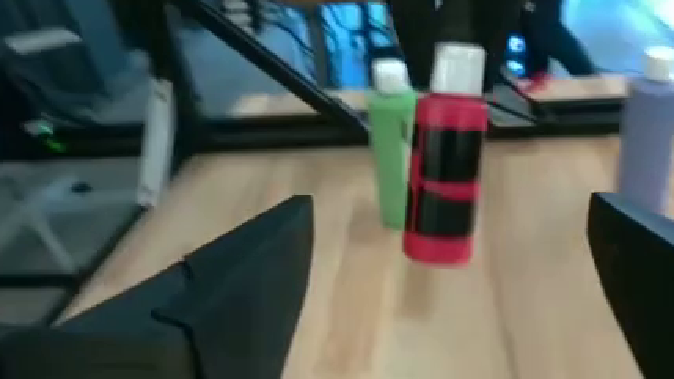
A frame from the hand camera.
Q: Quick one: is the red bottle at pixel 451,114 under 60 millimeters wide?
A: Yep
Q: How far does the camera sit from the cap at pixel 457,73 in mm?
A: Approx. 223 millimeters
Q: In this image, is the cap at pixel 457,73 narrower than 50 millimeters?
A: Yep
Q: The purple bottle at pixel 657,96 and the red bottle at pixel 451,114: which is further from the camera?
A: The purple bottle
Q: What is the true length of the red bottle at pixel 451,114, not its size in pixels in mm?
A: Approx. 97 millimeters
